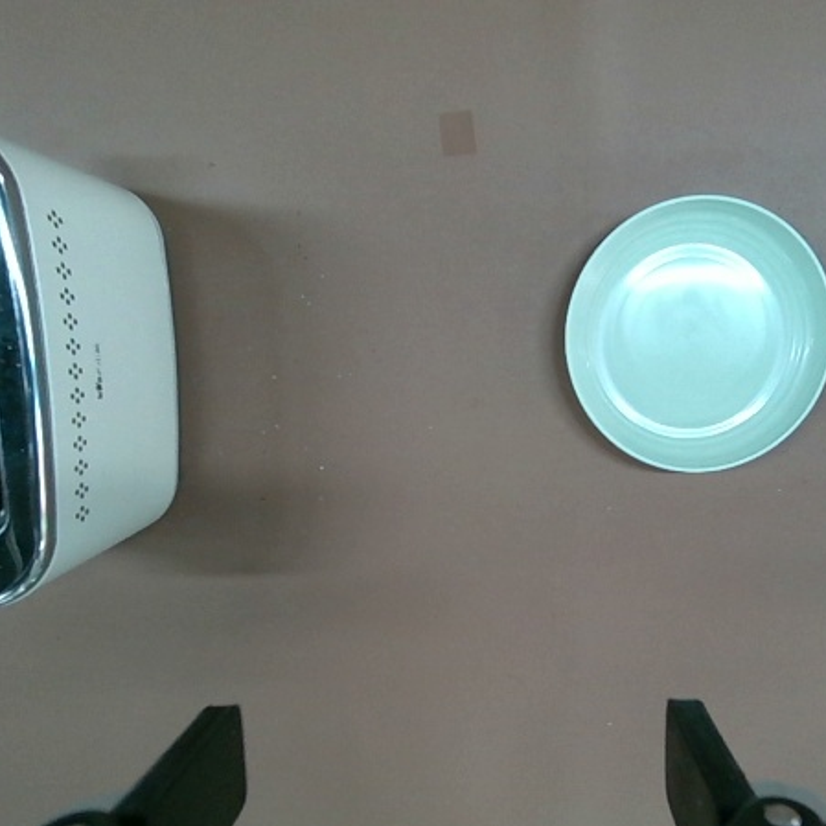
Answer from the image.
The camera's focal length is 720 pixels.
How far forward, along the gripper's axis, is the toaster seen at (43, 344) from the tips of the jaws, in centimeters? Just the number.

19.9

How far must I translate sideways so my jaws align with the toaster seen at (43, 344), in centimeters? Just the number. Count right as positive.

-22.2

